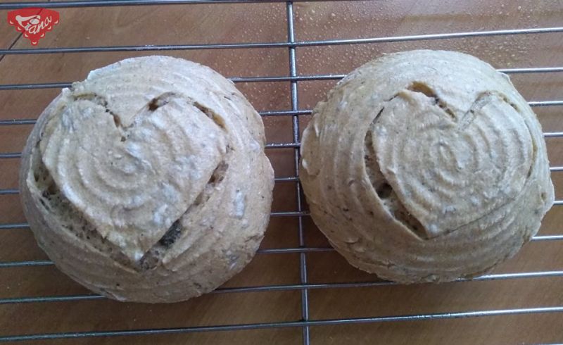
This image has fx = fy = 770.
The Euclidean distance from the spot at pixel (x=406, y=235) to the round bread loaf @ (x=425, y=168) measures 48mm.
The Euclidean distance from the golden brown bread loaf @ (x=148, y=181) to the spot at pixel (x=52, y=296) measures 185mm.
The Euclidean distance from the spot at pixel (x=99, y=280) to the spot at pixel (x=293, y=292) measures 169mm.
